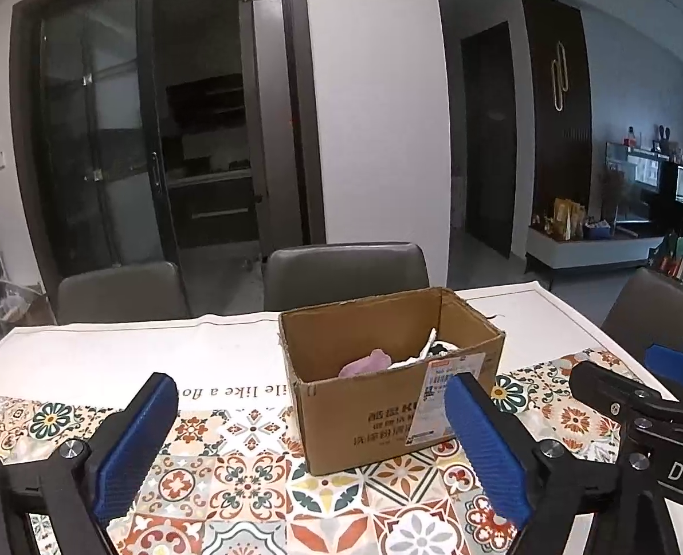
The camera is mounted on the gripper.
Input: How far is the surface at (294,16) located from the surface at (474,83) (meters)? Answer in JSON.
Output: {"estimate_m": 2.44}
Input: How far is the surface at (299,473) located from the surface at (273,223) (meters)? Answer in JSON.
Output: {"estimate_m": 1.45}
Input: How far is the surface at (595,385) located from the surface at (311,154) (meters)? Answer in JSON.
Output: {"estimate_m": 1.40}
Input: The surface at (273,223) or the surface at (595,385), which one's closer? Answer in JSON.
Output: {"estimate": "surface at (595,385)"}
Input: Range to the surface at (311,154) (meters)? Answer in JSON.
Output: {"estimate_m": 1.39}
